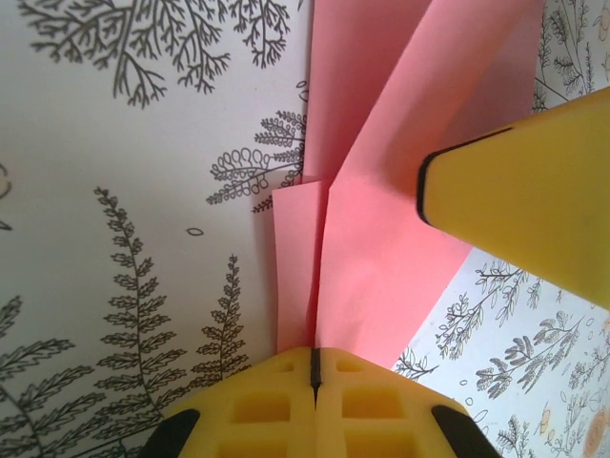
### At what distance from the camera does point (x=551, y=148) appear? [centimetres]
Roughly 6.2 centimeters

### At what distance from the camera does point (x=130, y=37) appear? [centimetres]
Roughly 6.2 centimeters

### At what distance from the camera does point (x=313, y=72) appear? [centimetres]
Roughly 8.3 centimeters

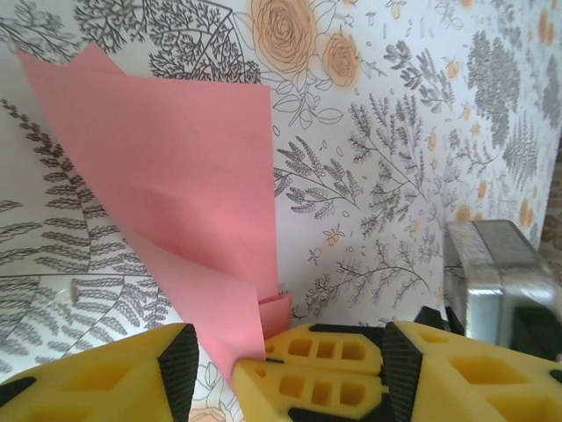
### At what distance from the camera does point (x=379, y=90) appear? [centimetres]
Roughly 21.2 centimeters

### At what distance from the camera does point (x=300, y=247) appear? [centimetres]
Roughly 18.2 centimeters

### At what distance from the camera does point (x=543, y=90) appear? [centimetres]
Roughly 46.7 centimeters

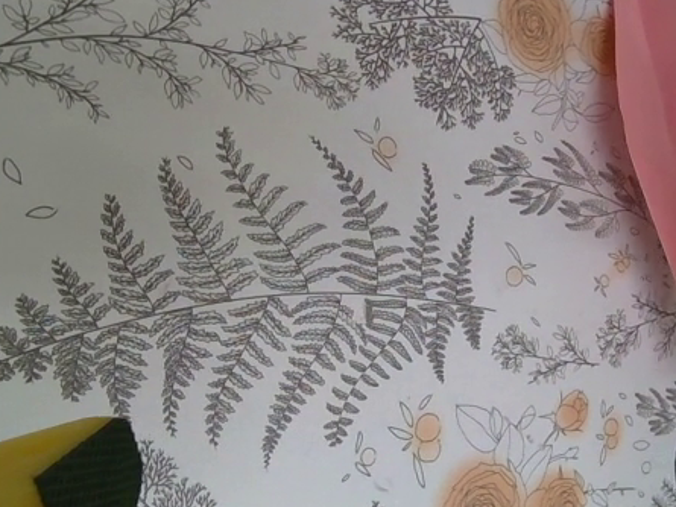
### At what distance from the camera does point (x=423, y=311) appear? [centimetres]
Roughly 21.0 centimeters

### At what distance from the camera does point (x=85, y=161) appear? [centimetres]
Roughly 16.4 centimeters

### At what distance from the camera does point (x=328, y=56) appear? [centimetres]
Roughly 19.4 centimeters

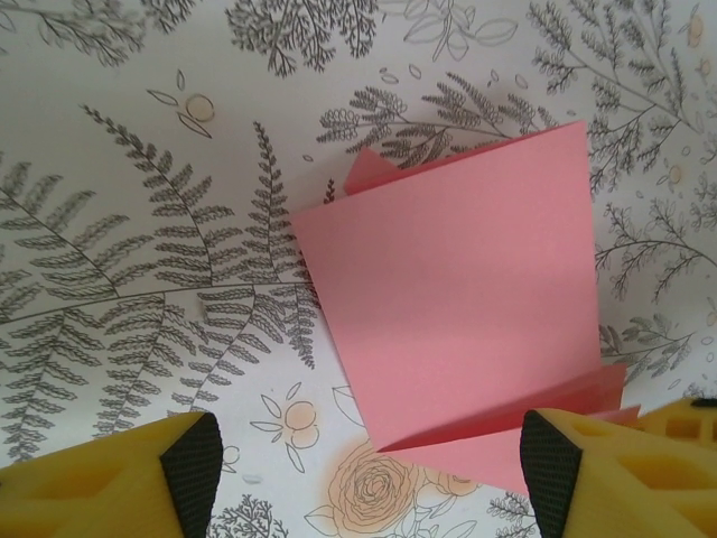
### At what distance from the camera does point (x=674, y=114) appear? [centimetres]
Roughly 20.9 centimeters

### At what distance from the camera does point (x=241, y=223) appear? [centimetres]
Roughly 13.0 centimeters

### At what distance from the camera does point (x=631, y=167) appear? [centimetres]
Roughly 20.0 centimeters

